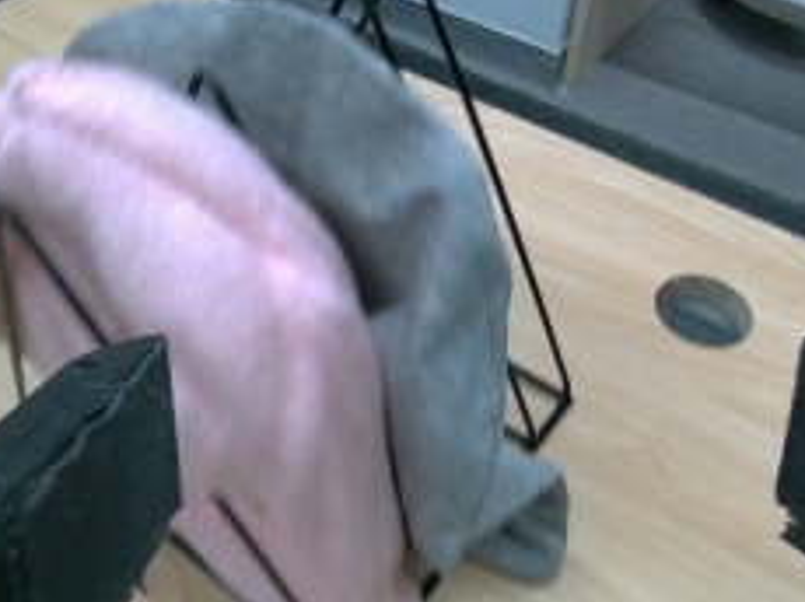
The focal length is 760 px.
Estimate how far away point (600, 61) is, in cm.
161.1
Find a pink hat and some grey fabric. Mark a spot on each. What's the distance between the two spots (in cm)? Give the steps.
Pink hat: at (194, 253), depth ≈ 17.3 cm
Grey fabric: at (358, 141), depth ≈ 19.7 cm
Gap across the image ≈ 4.7 cm
Depth gap = 19.7 − 17.3 = 2.4 cm
Straight-line distance = √(gap across the image² + depth gap²) = √(4.7² + 2.4²) = 5.3 cm
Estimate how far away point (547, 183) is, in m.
0.450
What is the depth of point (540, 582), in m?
0.296
